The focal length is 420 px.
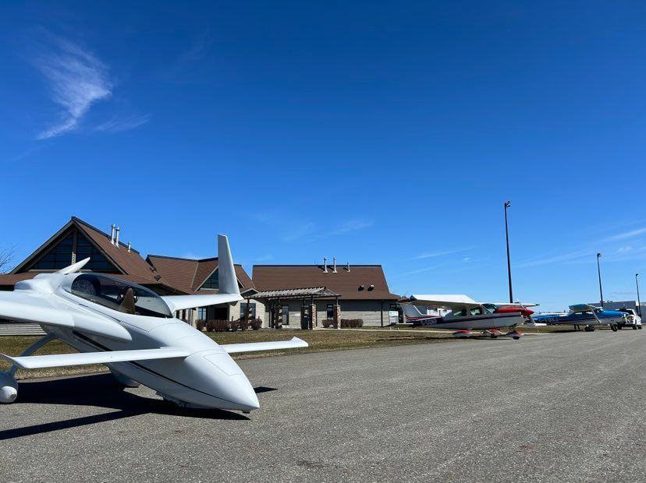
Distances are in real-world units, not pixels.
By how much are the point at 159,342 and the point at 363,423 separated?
10.0ft

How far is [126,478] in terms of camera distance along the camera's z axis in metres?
3.51

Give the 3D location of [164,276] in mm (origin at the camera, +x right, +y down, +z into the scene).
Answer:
(-13327, 2980, 34906)

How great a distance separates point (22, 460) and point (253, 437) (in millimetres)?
2229

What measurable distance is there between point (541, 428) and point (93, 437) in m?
5.28

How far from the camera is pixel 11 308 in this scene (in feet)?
20.3

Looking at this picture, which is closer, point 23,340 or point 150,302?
point 150,302

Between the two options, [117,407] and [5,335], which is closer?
[117,407]

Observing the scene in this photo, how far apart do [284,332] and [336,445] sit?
1100 inches

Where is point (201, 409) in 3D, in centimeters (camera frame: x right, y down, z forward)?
(-182, 252, 623)

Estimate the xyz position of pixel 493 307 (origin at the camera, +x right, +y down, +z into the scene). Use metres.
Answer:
(11.63, 4.50, 28.38)

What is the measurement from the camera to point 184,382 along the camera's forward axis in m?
5.70

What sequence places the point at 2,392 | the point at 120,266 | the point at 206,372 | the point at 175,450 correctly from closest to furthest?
1. the point at 175,450
2. the point at 206,372
3. the point at 2,392
4. the point at 120,266

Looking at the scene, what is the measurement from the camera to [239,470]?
367 cm

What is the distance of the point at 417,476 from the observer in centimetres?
350

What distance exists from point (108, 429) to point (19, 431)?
1079 millimetres

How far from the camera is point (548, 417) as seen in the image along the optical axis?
5.50 m

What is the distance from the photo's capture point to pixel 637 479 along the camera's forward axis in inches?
135

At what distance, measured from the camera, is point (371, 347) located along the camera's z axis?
18672 mm

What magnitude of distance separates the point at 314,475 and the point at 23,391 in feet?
24.3

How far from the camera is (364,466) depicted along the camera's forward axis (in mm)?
3754

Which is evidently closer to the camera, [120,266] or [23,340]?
[23,340]

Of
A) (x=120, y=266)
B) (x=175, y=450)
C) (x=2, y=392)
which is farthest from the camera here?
(x=120, y=266)
